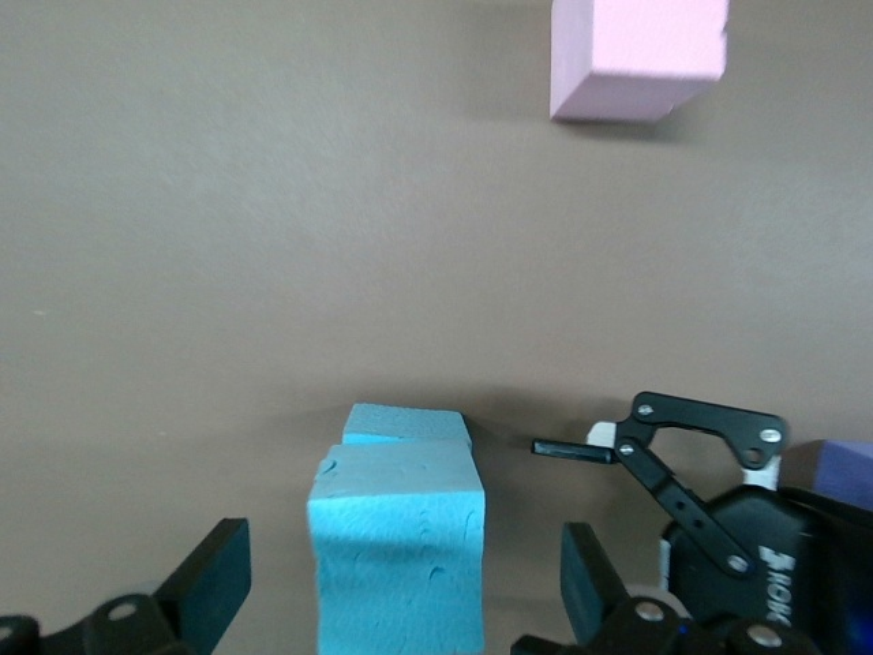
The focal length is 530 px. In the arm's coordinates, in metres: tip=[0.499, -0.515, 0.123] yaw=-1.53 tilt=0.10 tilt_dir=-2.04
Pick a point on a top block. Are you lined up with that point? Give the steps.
Top block: at (398, 553)
Going straight down, the gripper lands at: (407, 530)
Error right in the image ~ -0.002 m
Error up in the image ~ -0.007 m
Image right, in the arm's axes = (cos(yaw), sin(yaw)) = (cos(-1.53), sin(-1.53)) = (0.041, -0.999)
Image up, in the arm's axes = (-sin(yaw), cos(yaw)) = (0.999, 0.041)
Move = error right * image right + error up * image up = -0.002 * (0.041, -0.999) + (-0.007) * (0.999, 0.041) = (-0.007, 0.002) m
New position = tip + move = (0.499, -0.515) + (-0.007, 0.002) = (0.492, -0.513) m
Distance to move = sqrt((-0.007)**2 + 0.002**2) = 0.007 m
Lined up (within 0.02 m)? 0.007 < 0.02, so yes
